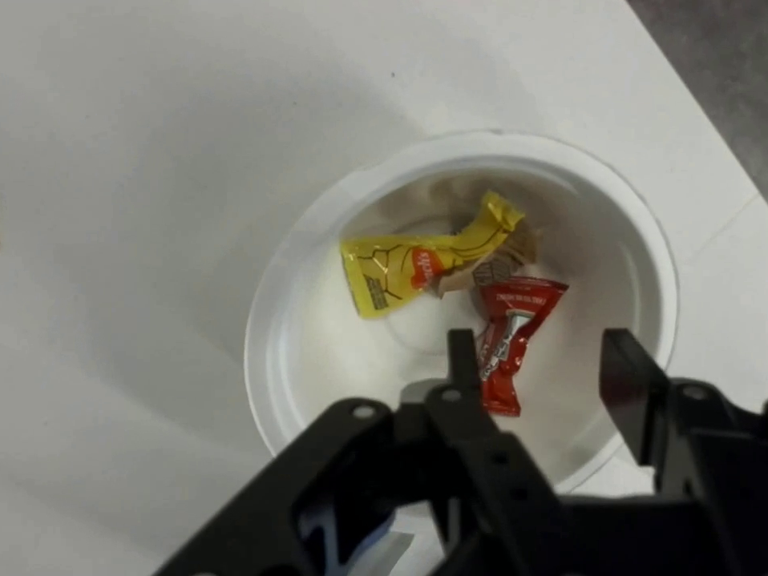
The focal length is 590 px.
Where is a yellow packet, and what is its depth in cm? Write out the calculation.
Pixel: (394, 263)
Opposite edges: (348, 283), (515, 226)
Size in the image = sqrt((515 - 348)**2 + (283 - 226)**2) = 176 px
True size ~ 6.8 cm
Distance from the camera = focal length * true size / size in the image = 590 * 6.8 / 176 = 22.8 cm
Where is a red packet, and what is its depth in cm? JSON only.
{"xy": [519, 299], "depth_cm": 23.9}
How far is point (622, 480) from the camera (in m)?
0.311
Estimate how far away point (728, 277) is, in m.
0.277
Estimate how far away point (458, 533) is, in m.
0.104
